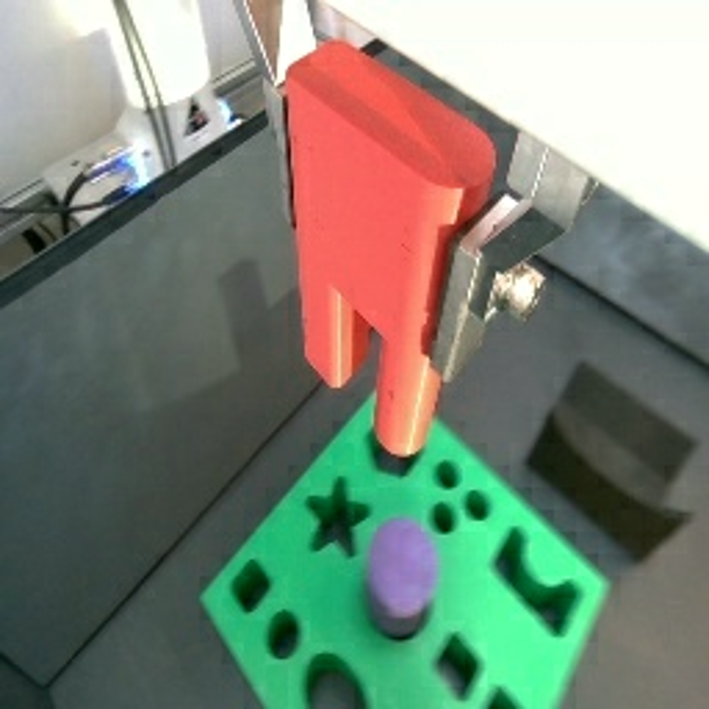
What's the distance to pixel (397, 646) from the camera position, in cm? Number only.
32.2
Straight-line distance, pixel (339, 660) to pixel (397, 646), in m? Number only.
0.045
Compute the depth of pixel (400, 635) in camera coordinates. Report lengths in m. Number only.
0.324
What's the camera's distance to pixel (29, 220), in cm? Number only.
67.2
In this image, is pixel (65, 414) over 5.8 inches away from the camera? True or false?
true
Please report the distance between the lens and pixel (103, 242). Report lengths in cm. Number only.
37.6
